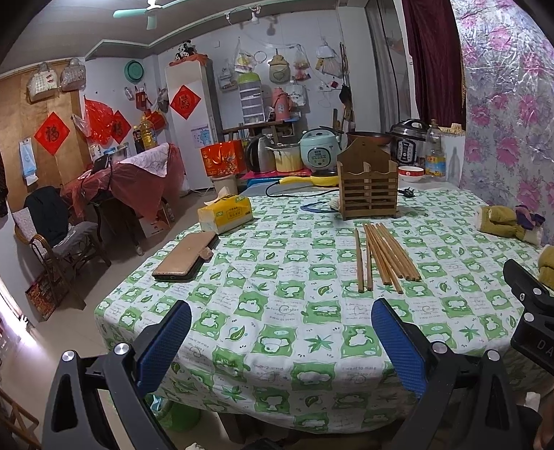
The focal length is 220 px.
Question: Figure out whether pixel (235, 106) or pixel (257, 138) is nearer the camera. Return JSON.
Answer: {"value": "pixel (257, 138)"}

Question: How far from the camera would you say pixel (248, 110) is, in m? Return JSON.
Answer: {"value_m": 2.16}

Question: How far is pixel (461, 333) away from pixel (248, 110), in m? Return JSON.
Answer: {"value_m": 2.47}

